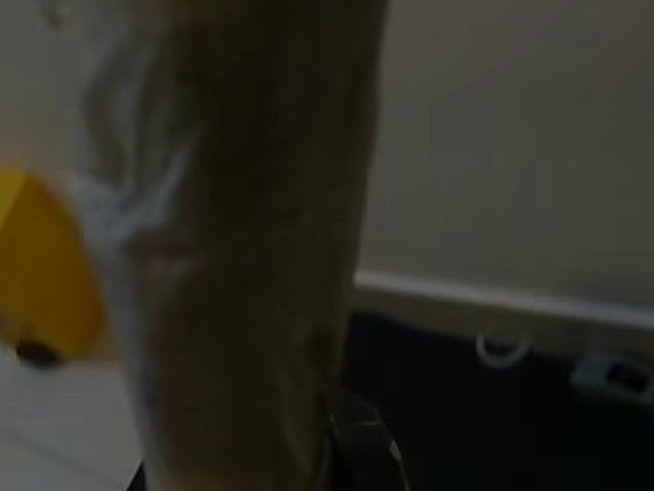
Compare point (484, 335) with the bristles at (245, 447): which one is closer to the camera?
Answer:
The bristles at (245, 447).
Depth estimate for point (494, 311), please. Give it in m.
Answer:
Roughly 0.831 metres.
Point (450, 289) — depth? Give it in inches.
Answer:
Roughly 33.6 inches.
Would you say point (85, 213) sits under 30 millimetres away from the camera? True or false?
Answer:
False.
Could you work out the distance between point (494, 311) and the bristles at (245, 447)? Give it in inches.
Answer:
Roughly 31.1 inches.
